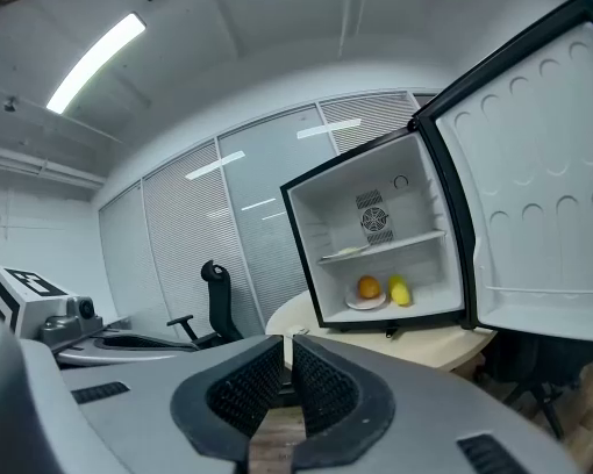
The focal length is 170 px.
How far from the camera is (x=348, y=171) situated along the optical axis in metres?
0.47

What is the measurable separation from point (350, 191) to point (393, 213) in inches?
6.51

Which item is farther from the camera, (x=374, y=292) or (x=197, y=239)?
(x=197, y=239)

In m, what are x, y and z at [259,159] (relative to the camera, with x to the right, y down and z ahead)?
(-0.348, -0.756, 1.631)

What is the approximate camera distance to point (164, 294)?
1.66 metres

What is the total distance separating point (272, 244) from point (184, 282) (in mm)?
1078

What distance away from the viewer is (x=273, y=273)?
1.56 meters

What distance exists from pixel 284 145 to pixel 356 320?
1.64 meters

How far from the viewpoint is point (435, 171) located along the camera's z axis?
0.31m

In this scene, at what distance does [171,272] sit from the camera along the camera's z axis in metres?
1.67

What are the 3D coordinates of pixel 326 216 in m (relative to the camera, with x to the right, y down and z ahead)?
(0.111, -0.077, 0.658)

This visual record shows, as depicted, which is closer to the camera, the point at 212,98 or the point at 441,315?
the point at 441,315

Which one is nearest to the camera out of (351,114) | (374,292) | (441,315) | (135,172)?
(441,315)

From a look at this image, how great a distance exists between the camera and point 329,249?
0.63 m

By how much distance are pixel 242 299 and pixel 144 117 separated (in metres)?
2.88

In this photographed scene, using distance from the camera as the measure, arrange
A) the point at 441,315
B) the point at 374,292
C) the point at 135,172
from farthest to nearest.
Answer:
the point at 135,172, the point at 374,292, the point at 441,315

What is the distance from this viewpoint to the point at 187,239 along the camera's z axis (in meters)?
1.66

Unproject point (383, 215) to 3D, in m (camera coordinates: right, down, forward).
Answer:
(0.291, -0.075, 0.564)

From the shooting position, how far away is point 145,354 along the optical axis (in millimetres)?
76

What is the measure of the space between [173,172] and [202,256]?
1.06 metres

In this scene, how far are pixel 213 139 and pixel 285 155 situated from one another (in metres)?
0.84

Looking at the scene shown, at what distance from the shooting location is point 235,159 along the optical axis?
1.66m

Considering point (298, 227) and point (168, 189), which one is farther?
point (168, 189)
